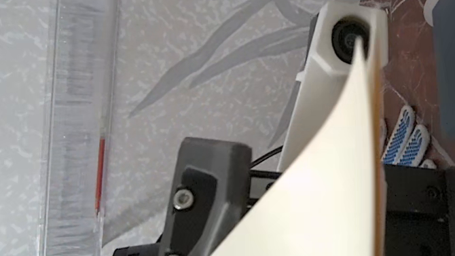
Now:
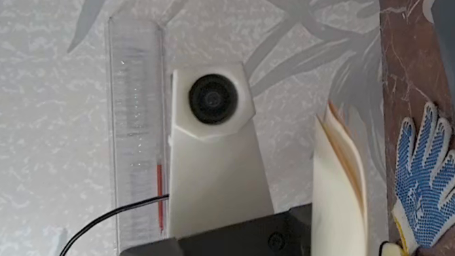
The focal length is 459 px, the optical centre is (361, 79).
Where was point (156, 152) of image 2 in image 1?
[100, 124]
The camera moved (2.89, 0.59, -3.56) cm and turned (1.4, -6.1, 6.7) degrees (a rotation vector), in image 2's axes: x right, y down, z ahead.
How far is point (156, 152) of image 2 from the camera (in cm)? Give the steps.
Same point in image 1: (100, 124)
Lens distortion: small, but non-square pixels can throw off triangulation
Estimated depth ≈ 67.5 cm
